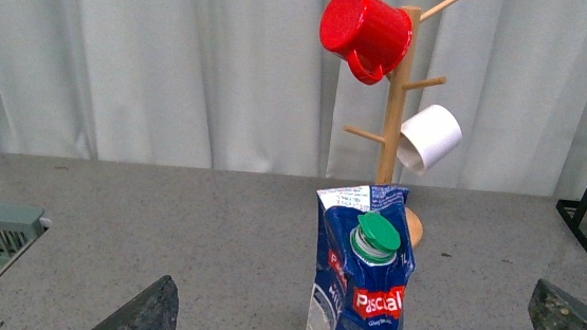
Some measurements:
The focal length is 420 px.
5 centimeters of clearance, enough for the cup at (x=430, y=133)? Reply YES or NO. NO.
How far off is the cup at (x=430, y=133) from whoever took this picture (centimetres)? About 51.8 centimeters.
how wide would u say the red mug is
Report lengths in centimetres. About 9.2 centimeters.
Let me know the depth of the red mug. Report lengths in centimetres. About 40.0 centimeters.
